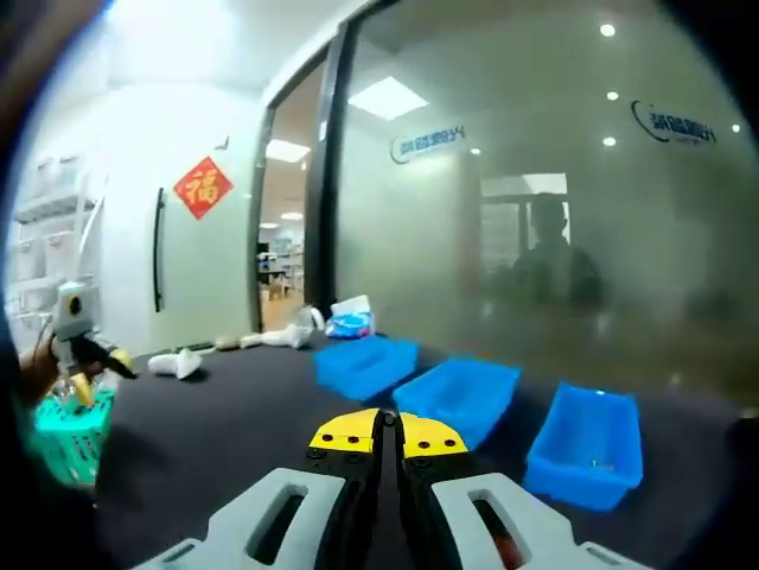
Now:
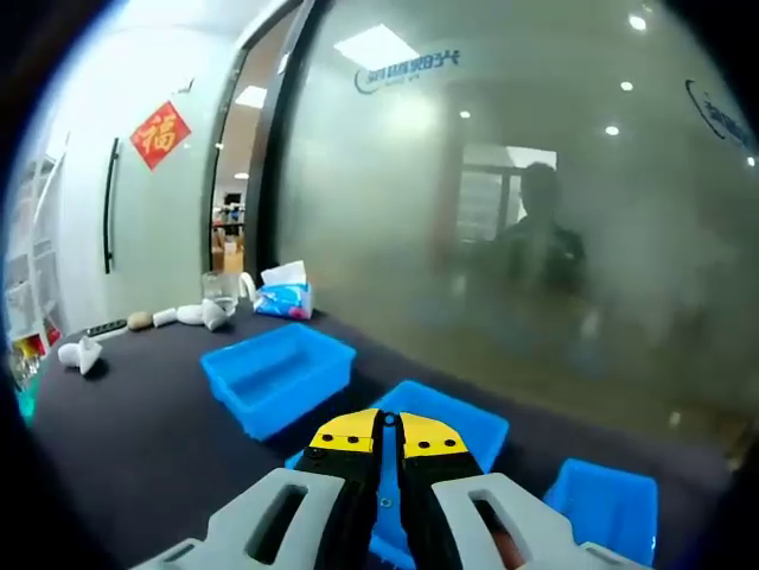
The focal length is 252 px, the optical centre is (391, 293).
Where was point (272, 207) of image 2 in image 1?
[329, 253]
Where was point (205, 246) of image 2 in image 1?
[253, 289]
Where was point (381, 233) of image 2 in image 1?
[425, 268]
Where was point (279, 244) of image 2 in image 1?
[337, 283]
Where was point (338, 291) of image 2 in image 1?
[394, 315]
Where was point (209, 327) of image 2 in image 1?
[295, 345]
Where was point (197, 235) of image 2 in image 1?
[245, 279]
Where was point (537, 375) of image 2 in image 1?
[546, 354]
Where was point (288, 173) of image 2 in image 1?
[341, 223]
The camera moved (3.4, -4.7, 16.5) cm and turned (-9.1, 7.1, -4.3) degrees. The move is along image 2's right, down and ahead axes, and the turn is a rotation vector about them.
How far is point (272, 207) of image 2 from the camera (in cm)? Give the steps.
Same point in image 1: (329, 253)
Lens distortion: too large to triangulate
Estimated depth ≈ 63.1 cm
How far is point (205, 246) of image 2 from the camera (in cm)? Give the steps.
Same point in image 1: (253, 289)
Lens distortion: too large to triangulate
Estimated depth ≈ 123.4 cm
